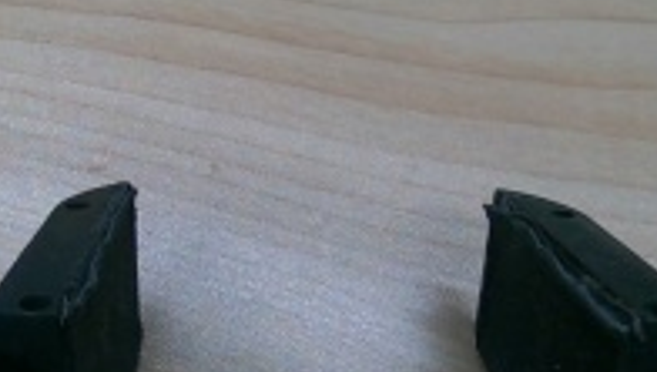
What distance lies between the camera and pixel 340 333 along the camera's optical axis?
11.0 centimetres

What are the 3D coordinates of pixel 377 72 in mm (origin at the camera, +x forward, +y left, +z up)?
(138, -9, 21)

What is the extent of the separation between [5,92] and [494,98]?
0.088 metres

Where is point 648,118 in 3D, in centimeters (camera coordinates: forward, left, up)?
(13.7, -5.7, 1.2)

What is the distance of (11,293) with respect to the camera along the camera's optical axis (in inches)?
2.66

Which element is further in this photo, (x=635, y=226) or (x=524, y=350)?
(x=635, y=226)

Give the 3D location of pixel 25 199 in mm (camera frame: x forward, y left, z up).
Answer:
(116, 50, -2)

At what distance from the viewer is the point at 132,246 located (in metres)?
0.091

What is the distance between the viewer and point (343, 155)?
0.127 m

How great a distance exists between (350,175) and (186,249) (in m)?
0.031

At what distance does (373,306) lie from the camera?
0.113m

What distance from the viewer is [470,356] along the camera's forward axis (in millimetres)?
110

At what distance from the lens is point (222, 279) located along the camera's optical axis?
11.2 centimetres

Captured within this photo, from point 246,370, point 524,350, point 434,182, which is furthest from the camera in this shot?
point 434,182

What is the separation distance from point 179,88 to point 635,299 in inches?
3.44

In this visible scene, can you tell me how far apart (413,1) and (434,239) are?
53 millimetres

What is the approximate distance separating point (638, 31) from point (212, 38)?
0.269 feet

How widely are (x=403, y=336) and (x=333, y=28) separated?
0.062 meters

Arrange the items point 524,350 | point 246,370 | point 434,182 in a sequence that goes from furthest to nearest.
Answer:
point 434,182
point 246,370
point 524,350

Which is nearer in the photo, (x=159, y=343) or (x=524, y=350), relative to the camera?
(x=524, y=350)

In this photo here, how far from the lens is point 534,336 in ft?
0.269

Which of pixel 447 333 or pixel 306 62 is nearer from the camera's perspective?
pixel 447 333

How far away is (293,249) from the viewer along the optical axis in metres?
0.116
